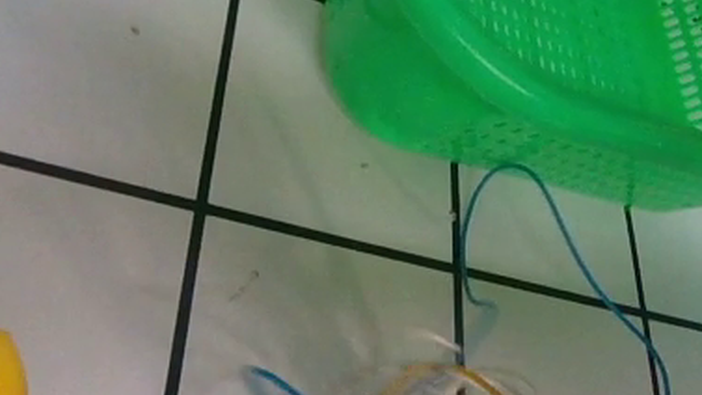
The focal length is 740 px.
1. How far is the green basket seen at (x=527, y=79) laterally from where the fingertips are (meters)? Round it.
Roughly 0.04 meters right for the green basket seen at (x=527, y=79).
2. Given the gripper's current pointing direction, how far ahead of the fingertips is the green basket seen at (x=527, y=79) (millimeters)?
About 102 millimeters.
